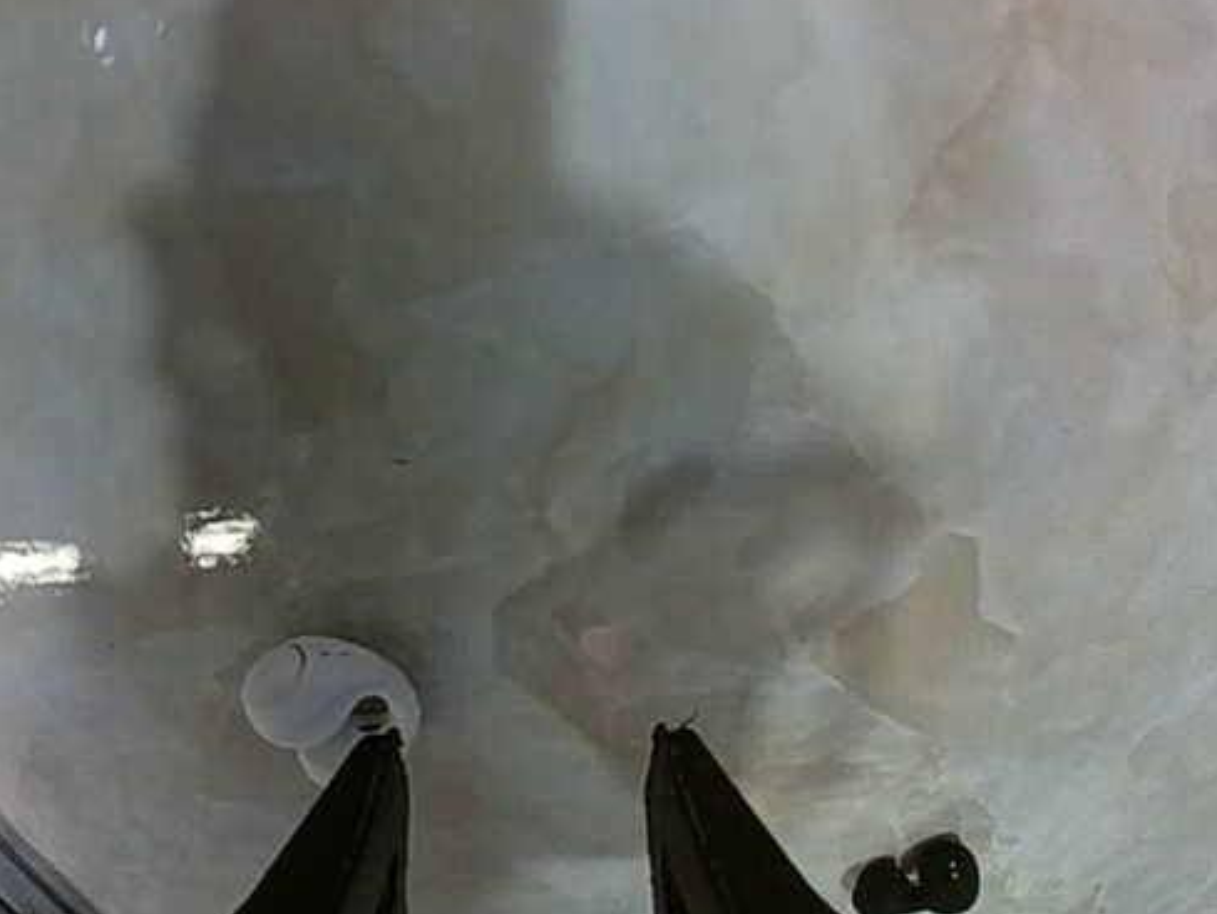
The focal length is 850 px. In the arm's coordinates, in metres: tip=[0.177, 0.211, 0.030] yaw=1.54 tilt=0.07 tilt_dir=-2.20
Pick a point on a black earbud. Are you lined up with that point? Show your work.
Black earbud: pixel (935, 877)
Going straight down, the gripper lands at: (533, 638)
Error right in the image ≈ 0.080 m
Error up in the image ≈ -0.068 m
Image right, in the arm's axes = (cos(yaw), sin(yaw)) = (cos(1.54), sin(1.54)) = (0.031, 1.000)
Image up, in the arm's axes = (-sin(yaw), cos(yaw)) = (-1.000, 0.031)
Move = error right · image right + error up · image up = 0.080 · (0.031, 1.000) + (-0.068) · (-1.000, 0.031) = (0.070, 0.078) m
New position = tip + move = (0.177, 0.211) + (0.070, 0.078) = (0.247, 0.289) m
Length of the move = √(0.070² + 0.078²) = 0.105 m
Lined up (within 0.02 m)? 0.105 ≥ 0.02, so no
